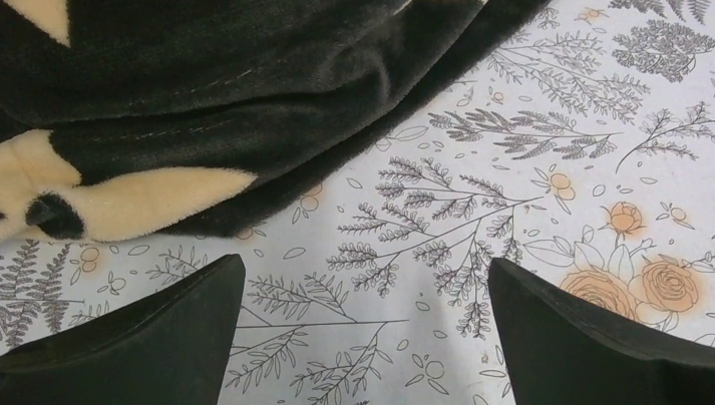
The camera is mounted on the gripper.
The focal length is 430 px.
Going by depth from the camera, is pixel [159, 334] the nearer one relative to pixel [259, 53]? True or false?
True.
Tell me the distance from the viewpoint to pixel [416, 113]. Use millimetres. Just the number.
262
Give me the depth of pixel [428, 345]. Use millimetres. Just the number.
195
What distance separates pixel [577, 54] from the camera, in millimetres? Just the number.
284
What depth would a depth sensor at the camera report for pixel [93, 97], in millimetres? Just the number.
195
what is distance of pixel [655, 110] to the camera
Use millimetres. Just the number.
259
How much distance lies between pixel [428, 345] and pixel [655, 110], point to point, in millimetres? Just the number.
206
